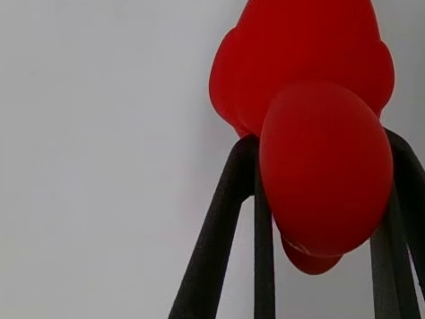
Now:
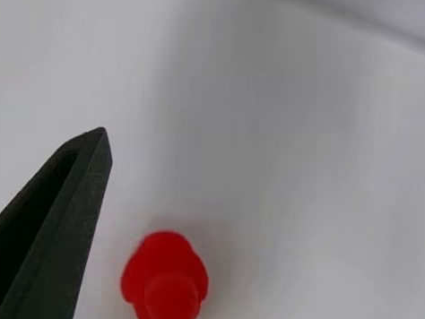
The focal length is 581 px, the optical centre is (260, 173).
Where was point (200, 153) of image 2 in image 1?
out of view
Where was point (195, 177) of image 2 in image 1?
out of view
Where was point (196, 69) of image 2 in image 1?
out of view
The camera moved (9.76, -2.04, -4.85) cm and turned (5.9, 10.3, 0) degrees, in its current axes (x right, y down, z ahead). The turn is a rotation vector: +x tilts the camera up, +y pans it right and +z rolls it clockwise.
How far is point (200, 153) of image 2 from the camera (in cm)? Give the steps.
Same point in image 1: out of view, so can't triangulate
Depth ≈ 34.9 cm
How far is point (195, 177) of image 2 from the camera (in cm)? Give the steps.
Same point in image 1: out of view, so can't triangulate
Depth ≈ 34.3 cm
